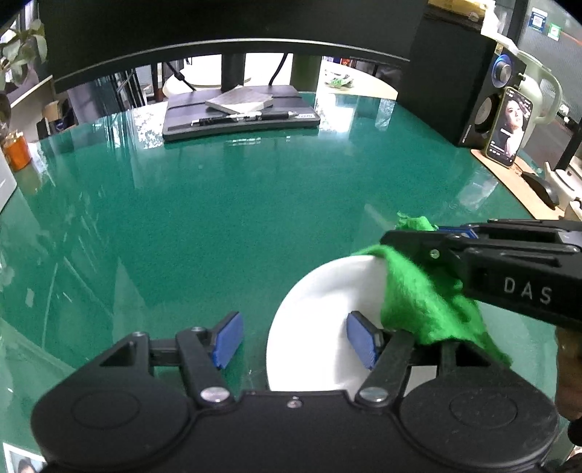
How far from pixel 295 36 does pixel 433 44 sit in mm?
314

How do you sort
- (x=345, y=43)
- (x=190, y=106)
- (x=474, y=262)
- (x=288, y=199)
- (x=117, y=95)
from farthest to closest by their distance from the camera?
(x=117, y=95), (x=190, y=106), (x=345, y=43), (x=288, y=199), (x=474, y=262)

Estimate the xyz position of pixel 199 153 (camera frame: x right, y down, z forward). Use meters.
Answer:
(-0.118, -0.120, 0.302)

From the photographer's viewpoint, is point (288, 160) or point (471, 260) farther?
point (288, 160)

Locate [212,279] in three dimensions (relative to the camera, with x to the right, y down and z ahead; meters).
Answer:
(-0.062, 0.021, 0.197)

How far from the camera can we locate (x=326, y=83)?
69.4 cm

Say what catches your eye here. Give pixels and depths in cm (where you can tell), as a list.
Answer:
- phone (509, 127): 36.7 cm
- orange cup (14, 153)
- mouse (542, 189)
- white bowl (312, 327)
- green cloth (418, 298): 10.9 cm
- black speaker (454, 84): 37.2 cm

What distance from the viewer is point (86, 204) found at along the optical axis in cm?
23.1

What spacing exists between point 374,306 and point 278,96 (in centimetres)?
40.2

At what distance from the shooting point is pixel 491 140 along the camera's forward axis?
396 mm

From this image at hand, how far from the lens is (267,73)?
2.328ft

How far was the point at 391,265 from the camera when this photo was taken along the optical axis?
0.434 ft

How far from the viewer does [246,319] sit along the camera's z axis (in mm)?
181

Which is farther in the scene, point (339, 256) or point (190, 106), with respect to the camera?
point (190, 106)

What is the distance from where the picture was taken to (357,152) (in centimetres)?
34.1

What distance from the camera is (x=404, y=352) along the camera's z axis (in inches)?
3.21

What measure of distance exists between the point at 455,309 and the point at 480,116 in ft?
1.646

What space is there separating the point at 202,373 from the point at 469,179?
0.440 meters
